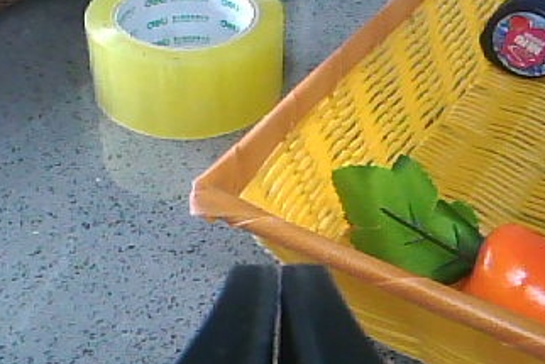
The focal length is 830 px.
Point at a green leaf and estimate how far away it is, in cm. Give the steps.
Position in the image: (405, 226)
Edge pixels: (333, 182), (480, 244)
Size in the image = sqrt((480 - 333)**2 + (244 - 182)**2) = 160 px
Physical size ~ 6.4 cm
Depth = focal length * physical size / size in the image = 830 * 6.4 / 160 = 33.2 cm
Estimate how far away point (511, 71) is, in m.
0.49
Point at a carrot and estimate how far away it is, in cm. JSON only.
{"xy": [525, 273], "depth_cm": 30.2}
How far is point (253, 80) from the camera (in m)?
0.46
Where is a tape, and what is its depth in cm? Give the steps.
Position in the image: (217, 82)
Edge pixels: (90, 53), (281, 53)
Size in the image = 281 - 90 = 191 px
Physical size ~ 10.6 cm
Depth = focal length * physical size / size in the image = 830 * 10.6 / 191 = 46.1 cm
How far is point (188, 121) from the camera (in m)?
0.45
